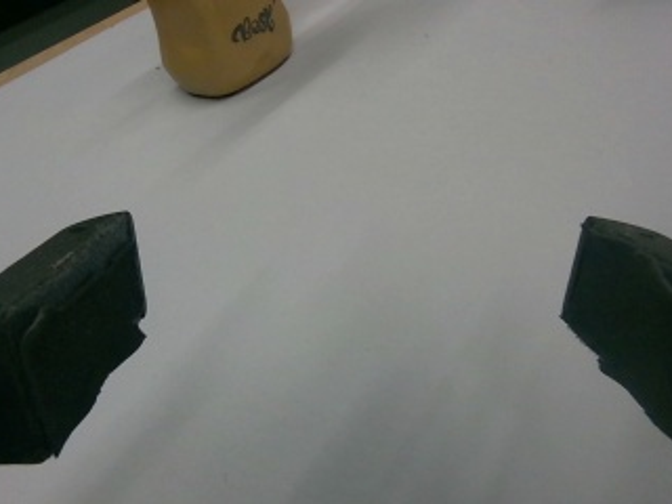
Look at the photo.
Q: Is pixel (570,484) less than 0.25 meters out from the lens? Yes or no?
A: yes
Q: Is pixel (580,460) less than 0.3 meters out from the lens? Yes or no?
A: yes
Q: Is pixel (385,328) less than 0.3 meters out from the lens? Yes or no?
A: yes
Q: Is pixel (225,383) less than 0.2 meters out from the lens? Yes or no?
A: yes
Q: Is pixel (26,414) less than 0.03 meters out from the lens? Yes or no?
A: no
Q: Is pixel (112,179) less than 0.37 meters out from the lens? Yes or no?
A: yes
